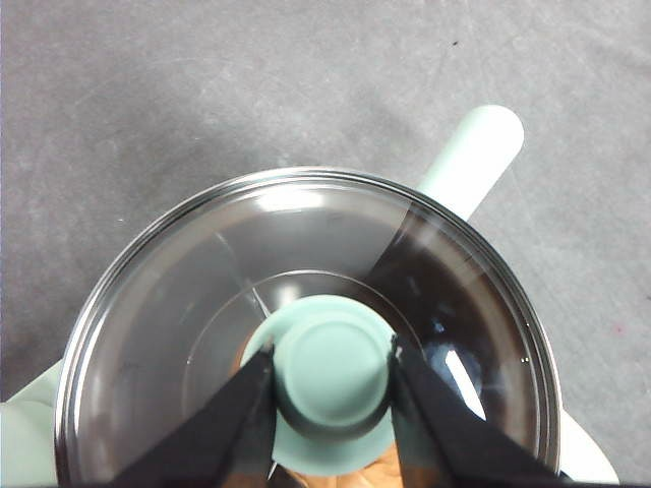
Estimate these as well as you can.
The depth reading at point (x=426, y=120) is 0.363 metres.
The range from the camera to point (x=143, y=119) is 0.336 metres.
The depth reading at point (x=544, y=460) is 0.151 metres.
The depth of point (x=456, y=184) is 0.211 metres.
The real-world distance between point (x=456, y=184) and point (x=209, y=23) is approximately 0.267 metres.
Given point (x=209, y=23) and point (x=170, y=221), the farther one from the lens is point (x=209, y=23).
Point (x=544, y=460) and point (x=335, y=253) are 0.099 metres apart.
